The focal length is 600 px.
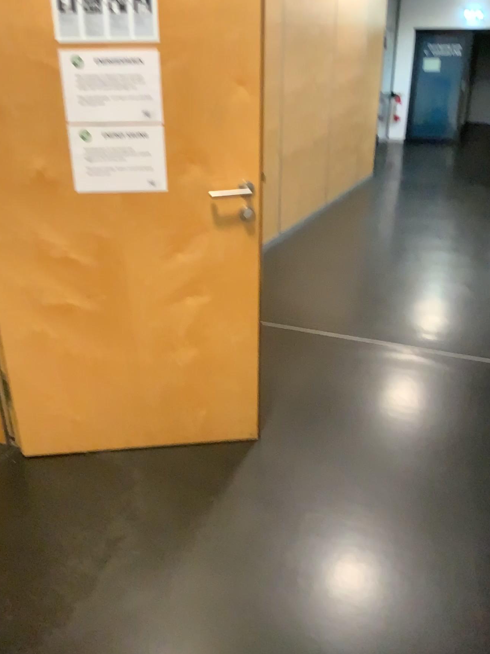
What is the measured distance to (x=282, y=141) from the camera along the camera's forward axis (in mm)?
4922

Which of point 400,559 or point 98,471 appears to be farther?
point 98,471

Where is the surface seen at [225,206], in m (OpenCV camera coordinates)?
(-0.06, -0.41, 2.02)

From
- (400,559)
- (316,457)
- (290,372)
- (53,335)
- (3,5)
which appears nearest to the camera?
(3,5)

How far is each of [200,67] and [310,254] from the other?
285 cm

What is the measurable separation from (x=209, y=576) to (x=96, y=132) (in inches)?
55.6

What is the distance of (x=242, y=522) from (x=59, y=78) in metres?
1.53

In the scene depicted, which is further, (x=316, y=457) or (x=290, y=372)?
(x=290, y=372)

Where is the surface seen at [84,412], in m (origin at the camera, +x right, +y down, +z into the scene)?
(-0.62, 0.33, 2.34)

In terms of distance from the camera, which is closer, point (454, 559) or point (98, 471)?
point (454, 559)

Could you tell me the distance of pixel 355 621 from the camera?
170cm

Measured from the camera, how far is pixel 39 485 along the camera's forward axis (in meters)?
2.20

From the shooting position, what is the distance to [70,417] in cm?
235

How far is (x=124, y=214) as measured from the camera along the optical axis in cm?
201

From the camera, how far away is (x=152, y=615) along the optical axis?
1717 mm

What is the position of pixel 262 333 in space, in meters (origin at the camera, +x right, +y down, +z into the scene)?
(0.10, 0.03, 3.25)

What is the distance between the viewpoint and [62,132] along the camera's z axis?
6.12ft

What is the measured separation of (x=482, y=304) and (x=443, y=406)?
1290 mm

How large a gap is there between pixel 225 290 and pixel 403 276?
231 centimetres

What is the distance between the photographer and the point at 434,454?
2.34 m

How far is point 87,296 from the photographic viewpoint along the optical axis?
2.13 meters

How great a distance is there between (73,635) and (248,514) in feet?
2.17

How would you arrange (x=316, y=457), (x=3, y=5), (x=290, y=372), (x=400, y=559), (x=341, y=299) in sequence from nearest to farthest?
1. (x=3, y=5)
2. (x=400, y=559)
3. (x=316, y=457)
4. (x=290, y=372)
5. (x=341, y=299)
